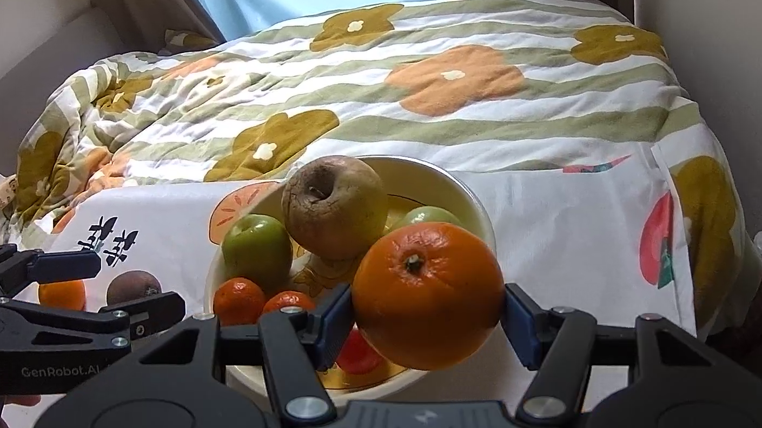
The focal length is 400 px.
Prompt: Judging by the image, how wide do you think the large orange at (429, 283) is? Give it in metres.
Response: The breadth of the large orange at (429, 283) is about 0.048 metres.

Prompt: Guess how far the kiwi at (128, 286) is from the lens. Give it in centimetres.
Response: The z-distance from the camera to the kiwi at (128, 286) is 26.4 centimetres.

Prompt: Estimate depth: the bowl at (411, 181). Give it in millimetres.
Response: From the lens, the bowl at (411, 181) is about 312 millimetres away.

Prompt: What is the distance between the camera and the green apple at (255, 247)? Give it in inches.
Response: The distance from the camera to the green apple at (255, 247) is 9.9 inches.

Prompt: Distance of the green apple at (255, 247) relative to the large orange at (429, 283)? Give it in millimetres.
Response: distance from the large orange at (429, 283) to the green apple at (255, 247) is roughly 174 millimetres

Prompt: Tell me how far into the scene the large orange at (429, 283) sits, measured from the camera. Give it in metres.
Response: The range from the camera to the large orange at (429, 283) is 0.119 metres.

